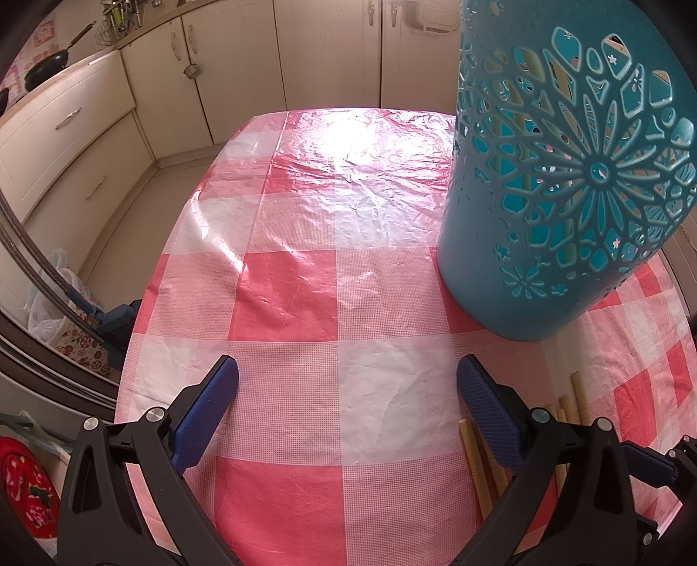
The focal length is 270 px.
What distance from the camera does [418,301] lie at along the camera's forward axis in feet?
0.44

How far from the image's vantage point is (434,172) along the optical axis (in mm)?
200

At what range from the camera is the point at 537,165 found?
5.5 centimetres

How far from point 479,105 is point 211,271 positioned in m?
0.15

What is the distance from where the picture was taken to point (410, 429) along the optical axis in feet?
0.32

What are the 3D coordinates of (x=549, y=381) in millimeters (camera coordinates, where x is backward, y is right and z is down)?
(-103, 105, 51)

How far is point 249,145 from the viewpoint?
227 millimetres

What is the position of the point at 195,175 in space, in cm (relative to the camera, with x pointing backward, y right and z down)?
(-97.8, -66.3, -47.4)

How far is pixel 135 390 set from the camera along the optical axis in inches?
3.95

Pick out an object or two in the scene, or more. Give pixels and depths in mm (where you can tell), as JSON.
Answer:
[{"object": "chopsticks", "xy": [472, 452], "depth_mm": 88}, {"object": "blue basket", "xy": [566, 174]}, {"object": "counter", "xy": [287, 296], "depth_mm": 136}]

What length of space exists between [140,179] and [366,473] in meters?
1.43

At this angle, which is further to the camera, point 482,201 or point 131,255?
point 131,255

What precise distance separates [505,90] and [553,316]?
93 mm

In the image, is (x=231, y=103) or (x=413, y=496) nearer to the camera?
(x=413, y=496)

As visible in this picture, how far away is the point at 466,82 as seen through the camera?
2.58 inches

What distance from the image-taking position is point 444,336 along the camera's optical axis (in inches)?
4.80

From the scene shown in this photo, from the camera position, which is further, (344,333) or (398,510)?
(344,333)
